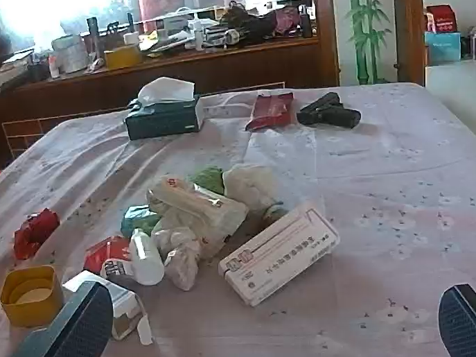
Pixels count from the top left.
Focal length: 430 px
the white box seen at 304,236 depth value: 0.411 m.
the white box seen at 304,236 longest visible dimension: 0.115 m.
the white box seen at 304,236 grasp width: 0.054 m.
